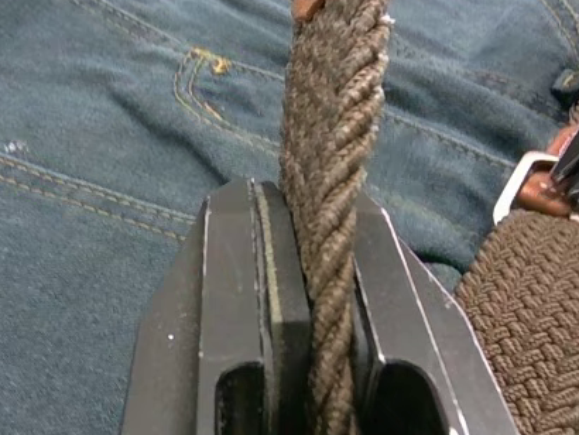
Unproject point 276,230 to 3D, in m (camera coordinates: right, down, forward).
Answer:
(-0.002, 0.002, 0.071)

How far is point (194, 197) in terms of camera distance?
0.627ft

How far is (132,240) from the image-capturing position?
0.175 metres

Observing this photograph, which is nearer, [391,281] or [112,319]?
[391,281]

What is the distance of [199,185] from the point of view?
0.638 ft

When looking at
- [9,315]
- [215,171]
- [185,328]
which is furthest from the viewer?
[215,171]

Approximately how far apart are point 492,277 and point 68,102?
0.160 meters

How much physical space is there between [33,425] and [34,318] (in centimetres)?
3.0

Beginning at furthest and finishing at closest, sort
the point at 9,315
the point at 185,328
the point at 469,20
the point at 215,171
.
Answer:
the point at 469,20 > the point at 215,171 > the point at 9,315 > the point at 185,328

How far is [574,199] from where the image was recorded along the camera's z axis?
0.185 m

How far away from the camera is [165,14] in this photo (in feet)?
0.820

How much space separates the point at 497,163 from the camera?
0.207 metres

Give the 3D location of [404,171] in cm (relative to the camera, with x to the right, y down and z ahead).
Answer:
(4.1, -1.7, 20.6)

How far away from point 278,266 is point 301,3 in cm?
4.2

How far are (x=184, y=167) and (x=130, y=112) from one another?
0.034 metres

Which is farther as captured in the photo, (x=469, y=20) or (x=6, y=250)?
(x=469, y=20)

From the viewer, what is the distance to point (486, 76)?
252 millimetres

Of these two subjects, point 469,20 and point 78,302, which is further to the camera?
point 469,20

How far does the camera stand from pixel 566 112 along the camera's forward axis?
24.5cm

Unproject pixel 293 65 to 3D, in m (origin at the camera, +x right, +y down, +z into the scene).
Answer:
(0.000, -0.023, 0.085)

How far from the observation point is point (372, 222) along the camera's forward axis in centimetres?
7.4
